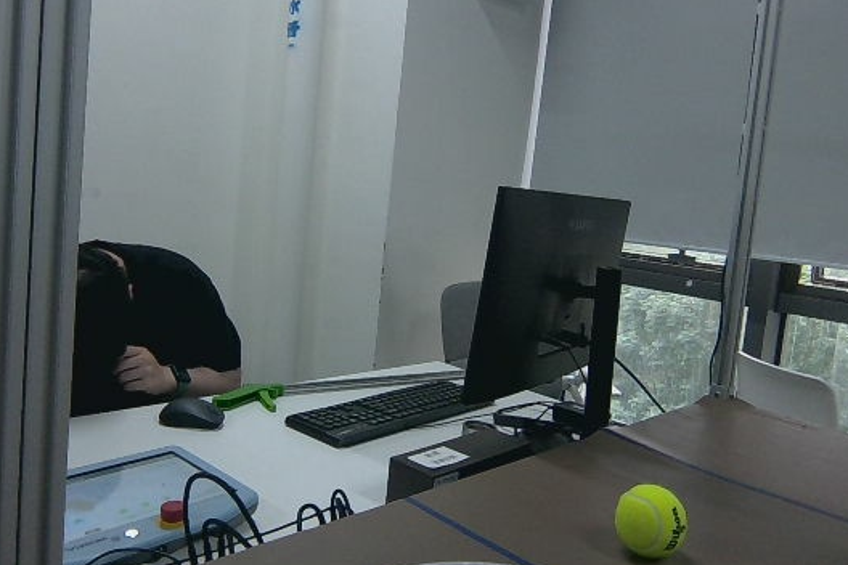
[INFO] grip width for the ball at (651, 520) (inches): 2.6
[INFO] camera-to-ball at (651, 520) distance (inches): 27.8
